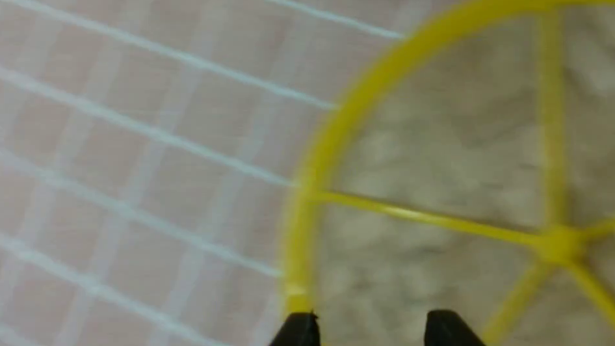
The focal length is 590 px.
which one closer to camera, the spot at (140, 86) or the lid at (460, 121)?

the lid at (460, 121)

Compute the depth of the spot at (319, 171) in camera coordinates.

approximately 26.1 cm

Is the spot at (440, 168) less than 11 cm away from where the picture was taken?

no

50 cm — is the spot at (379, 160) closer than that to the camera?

yes

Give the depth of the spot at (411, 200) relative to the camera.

approximately 23.8 cm

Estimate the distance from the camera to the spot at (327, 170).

approximately 25.9 cm

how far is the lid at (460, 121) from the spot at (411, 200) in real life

approximately 3.8 cm

